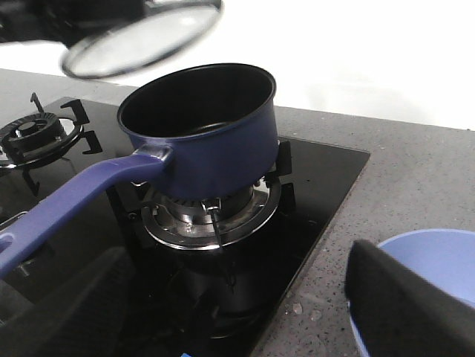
Operator: In gripper-forward terms, how far away is the light blue bowl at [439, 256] from the tips? Round it.
Robot: 15 centimetres.
Operator: How much more forward travel do the fingers need to be level with the handle? Round it.
Robot: 10 centimetres.
Operator: For alignment with the light blue bowl, what lateral step should the arm take? Round it.
Robot: Right by 16 centimetres.
Operator: The gripper must shift which way to line up with the handle, left or right?
Robot: Left.
